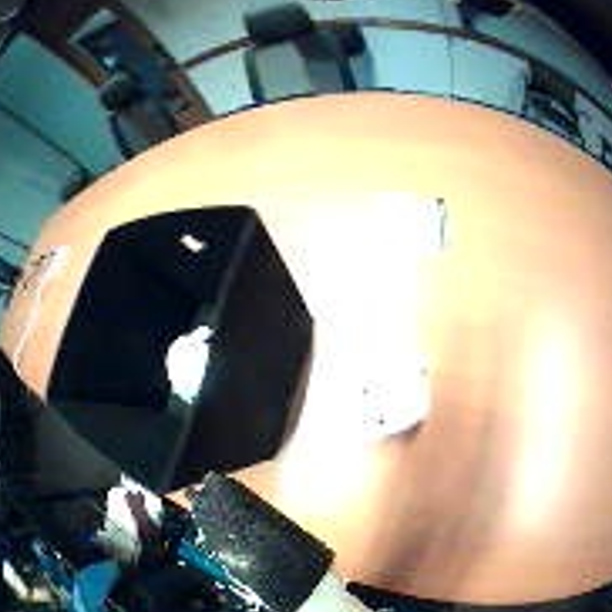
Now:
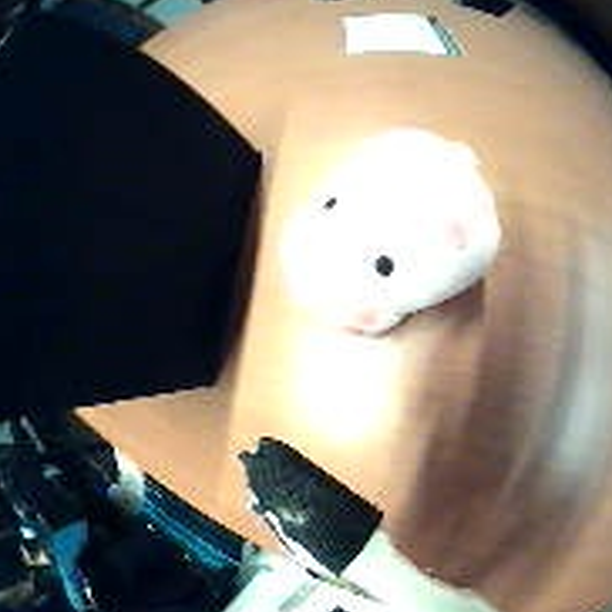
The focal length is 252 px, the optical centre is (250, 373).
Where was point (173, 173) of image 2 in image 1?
[287, 349]
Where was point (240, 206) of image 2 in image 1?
[302, 357]
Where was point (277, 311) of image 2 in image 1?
[317, 420]
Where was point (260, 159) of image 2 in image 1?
[313, 325]
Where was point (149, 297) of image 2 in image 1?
[268, 414]
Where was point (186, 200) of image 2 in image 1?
[287, 362]
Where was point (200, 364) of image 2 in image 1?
[272, 446]
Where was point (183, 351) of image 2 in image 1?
[270, 439]
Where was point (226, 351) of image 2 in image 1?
[283, 438]
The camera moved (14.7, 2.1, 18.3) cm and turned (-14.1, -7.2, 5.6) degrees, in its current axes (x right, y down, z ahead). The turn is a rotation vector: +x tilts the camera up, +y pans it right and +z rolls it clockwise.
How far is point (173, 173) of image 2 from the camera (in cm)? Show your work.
Same point in image 1: (287, 349)
Lens distortion: too large to triangulate
Estimated depth ≈ 15.2 cm
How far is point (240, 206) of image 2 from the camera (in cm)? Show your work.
Same point in image 1: (302, 357)
Lens distortion: too large to triangulate
Estimated depth ≈ 22.3 cm
